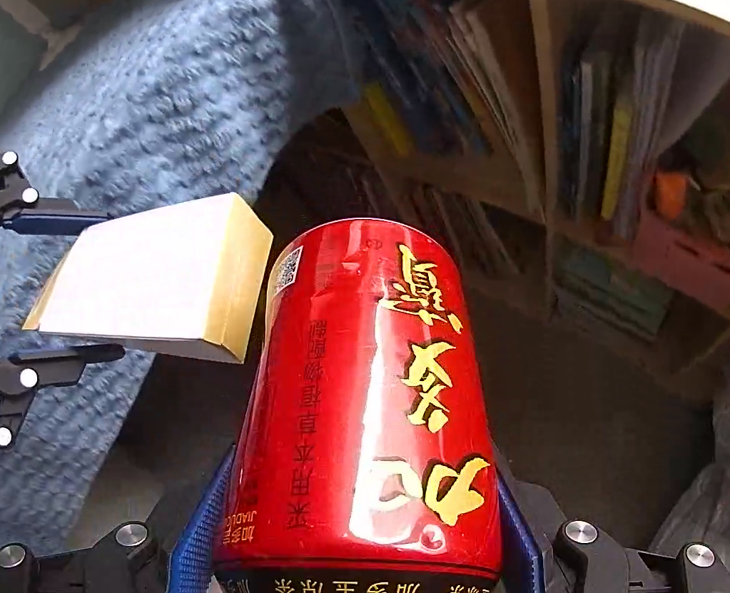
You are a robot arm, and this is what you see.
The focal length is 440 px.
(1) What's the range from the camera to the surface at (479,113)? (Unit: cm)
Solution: 48.6 centimeters
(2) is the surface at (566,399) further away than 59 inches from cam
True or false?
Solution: false
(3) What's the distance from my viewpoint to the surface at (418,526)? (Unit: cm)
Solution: 6.7 centimeters
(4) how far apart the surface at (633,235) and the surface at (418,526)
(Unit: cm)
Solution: 44.7 centimeters
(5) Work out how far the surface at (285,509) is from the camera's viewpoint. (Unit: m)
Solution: 0.070 meters
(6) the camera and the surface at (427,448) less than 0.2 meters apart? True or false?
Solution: true
